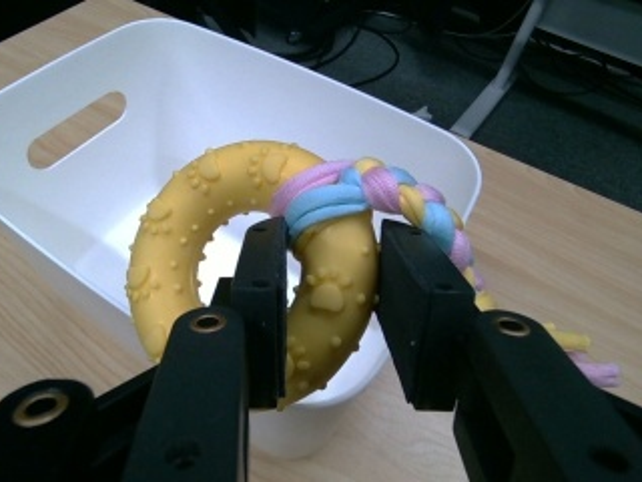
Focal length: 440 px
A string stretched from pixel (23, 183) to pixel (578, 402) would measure 0.318 m.
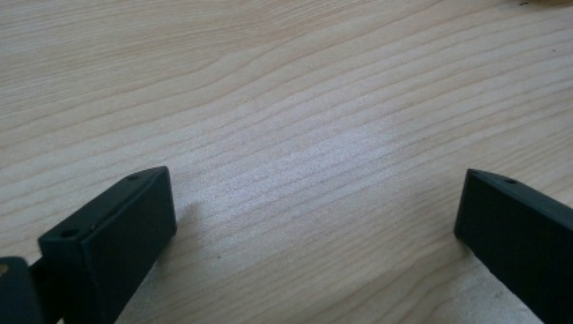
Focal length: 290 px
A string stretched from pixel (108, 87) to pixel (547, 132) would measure 0.187 m.
